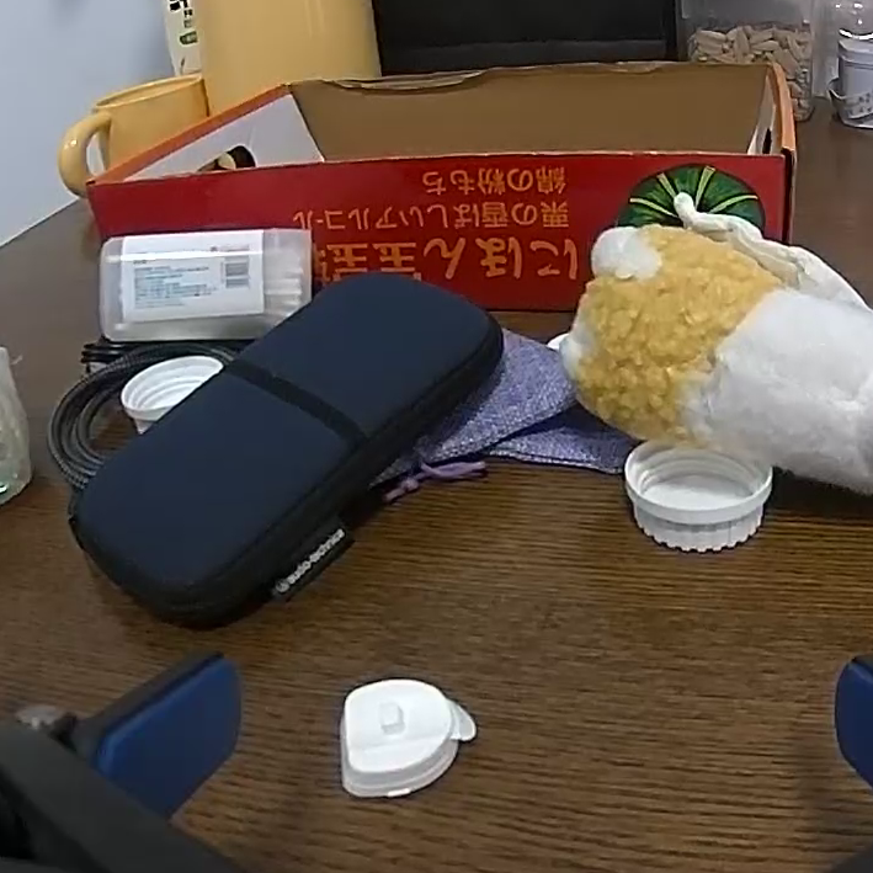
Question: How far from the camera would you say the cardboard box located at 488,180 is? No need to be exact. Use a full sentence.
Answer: The estimated depth of the cardboard box located at 488,180 from the camera is 35 cm.

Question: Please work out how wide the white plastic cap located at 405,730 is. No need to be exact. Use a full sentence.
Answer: The breadth of the white plastic cap located at 405,730 is about 3 cm.

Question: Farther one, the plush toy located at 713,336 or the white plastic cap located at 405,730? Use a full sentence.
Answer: Given the plush toy located at 713,336 and the white plastic cap located at 405,730, the farther one from the lens is the plush toy.

